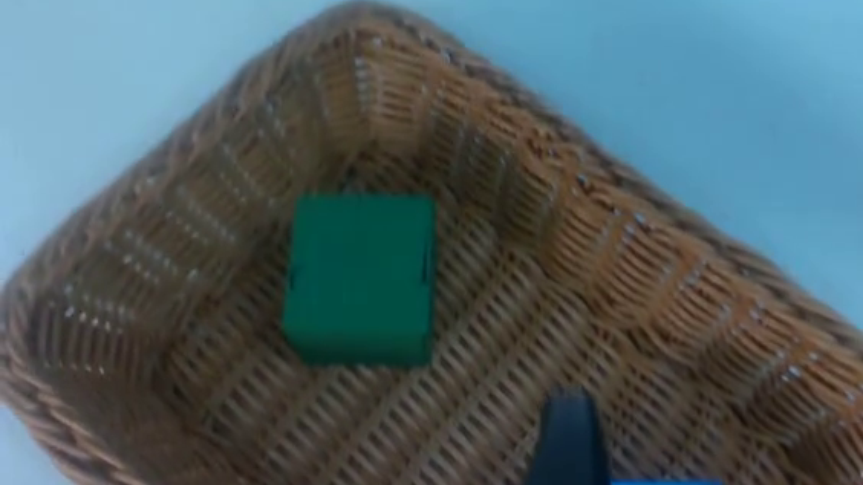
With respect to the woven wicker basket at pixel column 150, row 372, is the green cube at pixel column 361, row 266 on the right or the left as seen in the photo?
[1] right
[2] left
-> 1
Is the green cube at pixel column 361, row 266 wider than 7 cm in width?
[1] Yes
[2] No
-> 2
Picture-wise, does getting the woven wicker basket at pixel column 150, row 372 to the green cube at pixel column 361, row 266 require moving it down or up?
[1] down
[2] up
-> 2
